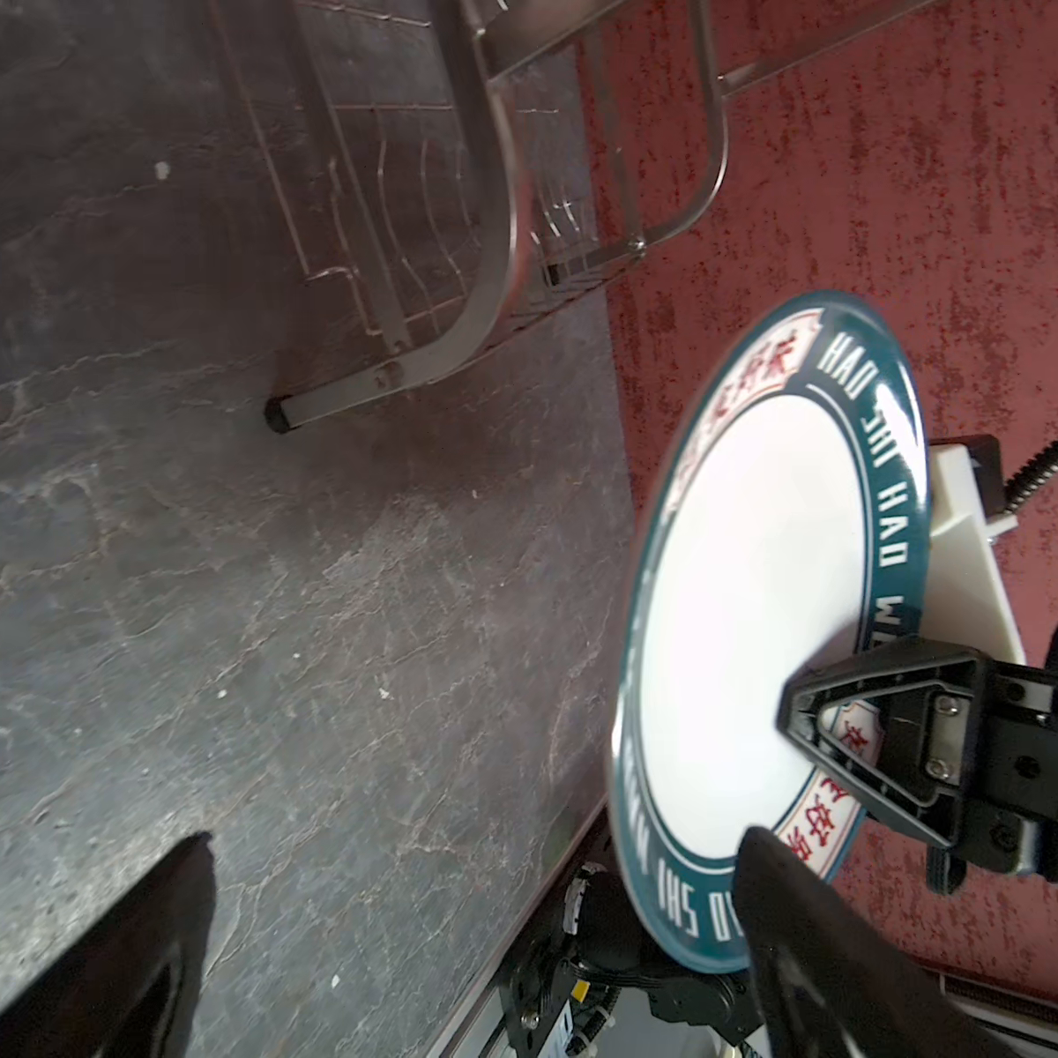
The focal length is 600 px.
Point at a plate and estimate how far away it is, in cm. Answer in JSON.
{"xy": [784, 534], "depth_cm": 18.6}
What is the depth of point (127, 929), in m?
0.074
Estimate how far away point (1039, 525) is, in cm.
50.8
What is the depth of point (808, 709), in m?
0.197
